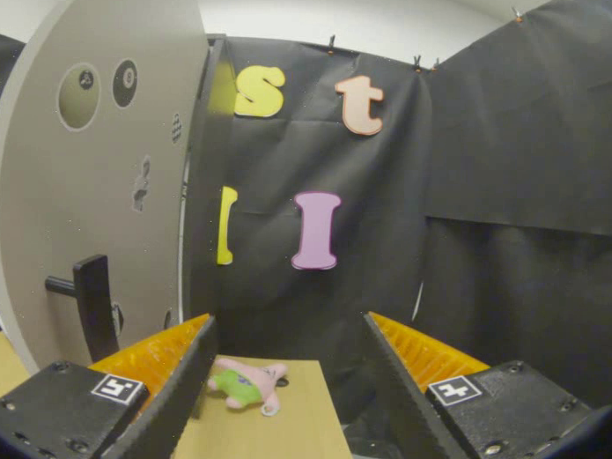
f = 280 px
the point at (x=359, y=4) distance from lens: 834 millimeters.
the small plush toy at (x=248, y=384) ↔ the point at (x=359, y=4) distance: 1663 millimeters.
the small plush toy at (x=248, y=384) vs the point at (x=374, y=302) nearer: The small plush toy at (x=248, y=384).
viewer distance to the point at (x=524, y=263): 572 millimeters.
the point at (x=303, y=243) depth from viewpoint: 884 millimeters.
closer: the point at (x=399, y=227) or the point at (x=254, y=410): The point at (x=254, y=410).
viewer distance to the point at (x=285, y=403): 635 millimeters.
